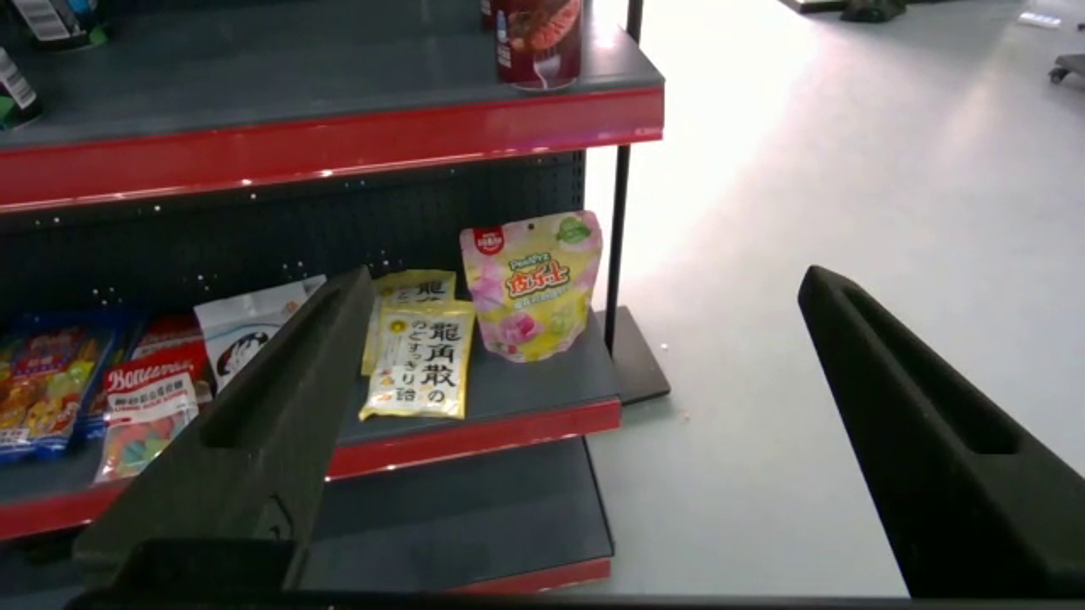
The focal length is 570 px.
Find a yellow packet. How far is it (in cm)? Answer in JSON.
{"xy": [419, 373], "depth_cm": 75.2}
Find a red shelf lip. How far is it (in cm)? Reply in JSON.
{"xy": [239, 158], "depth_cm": 40.2}
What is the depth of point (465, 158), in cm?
42.9
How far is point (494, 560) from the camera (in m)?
1.02
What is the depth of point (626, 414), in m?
1.48
